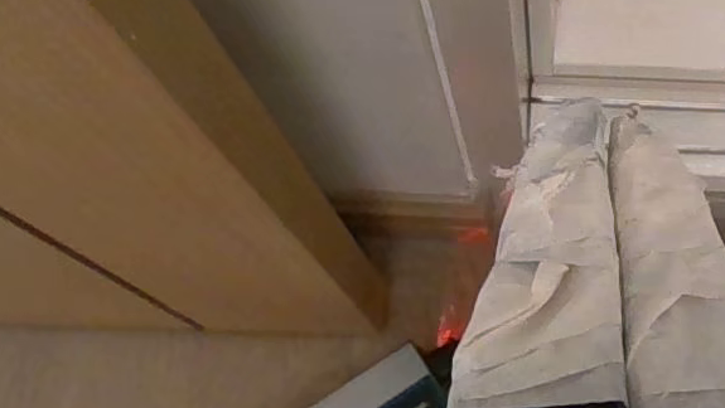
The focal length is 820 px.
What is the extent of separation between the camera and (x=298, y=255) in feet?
1.706

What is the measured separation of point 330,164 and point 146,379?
0.246 m

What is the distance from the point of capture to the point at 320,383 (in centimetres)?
71.6

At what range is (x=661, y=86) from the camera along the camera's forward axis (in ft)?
2.161

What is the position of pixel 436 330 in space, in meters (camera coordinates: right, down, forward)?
(0.065, 0.107, 0.706)

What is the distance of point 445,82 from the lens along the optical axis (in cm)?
55.2

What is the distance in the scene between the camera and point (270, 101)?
598mm

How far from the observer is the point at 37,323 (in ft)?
2.510

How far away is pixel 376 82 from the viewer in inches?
22.12

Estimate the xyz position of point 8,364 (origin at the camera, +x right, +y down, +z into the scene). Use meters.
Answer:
(-0.297, 0.137, 0.784)

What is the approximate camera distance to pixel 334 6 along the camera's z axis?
0.485 meters

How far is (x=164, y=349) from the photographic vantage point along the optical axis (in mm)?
759

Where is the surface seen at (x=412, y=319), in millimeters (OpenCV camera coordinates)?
(45, 98, 714)

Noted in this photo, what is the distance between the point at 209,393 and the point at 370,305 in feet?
0.546
